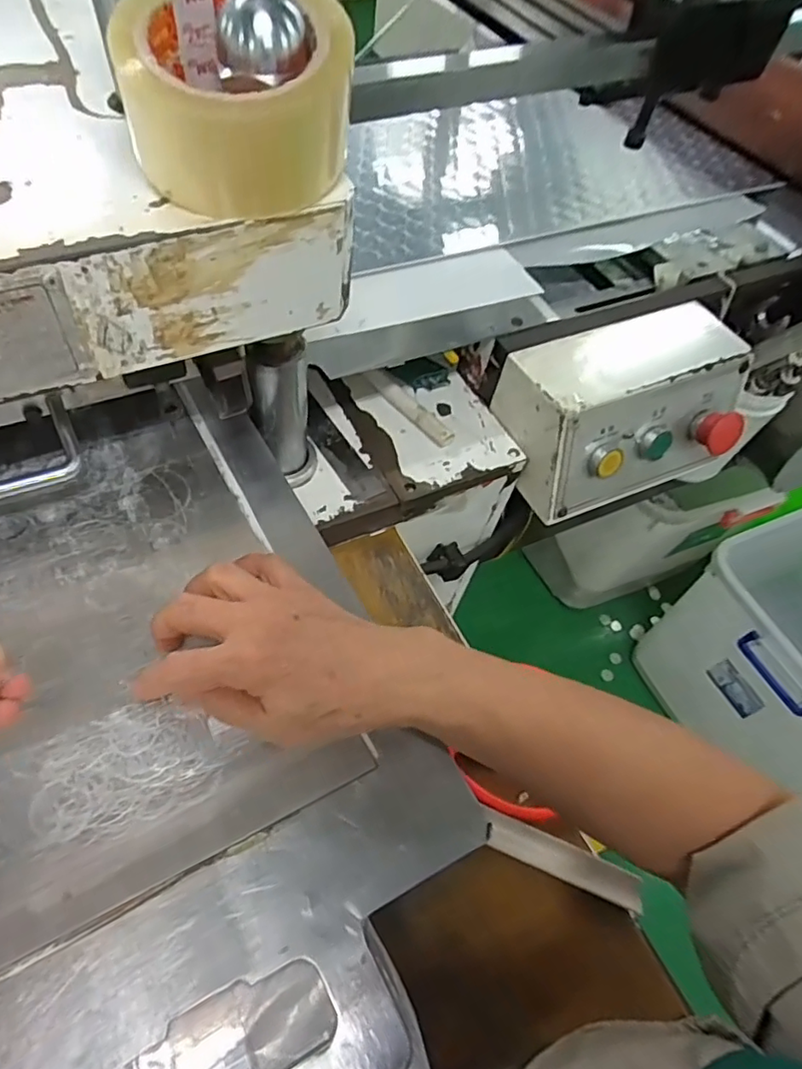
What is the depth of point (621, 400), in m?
0.489
